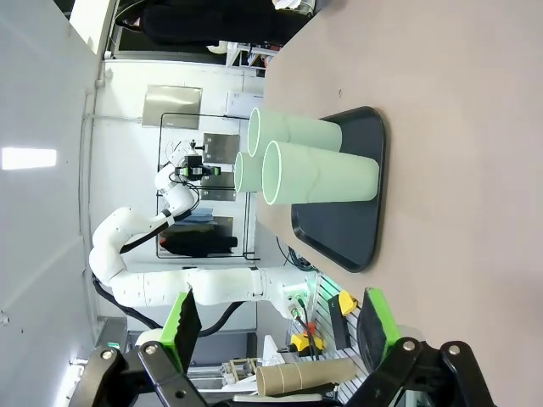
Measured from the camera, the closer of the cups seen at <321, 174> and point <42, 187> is the cups seen at <321, 174>.
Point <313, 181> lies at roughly 389 mm from the camera.
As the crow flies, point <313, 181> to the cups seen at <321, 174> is 16 mm.
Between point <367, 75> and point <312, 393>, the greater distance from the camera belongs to point <312, 393>.
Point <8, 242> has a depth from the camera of 1887 mm.
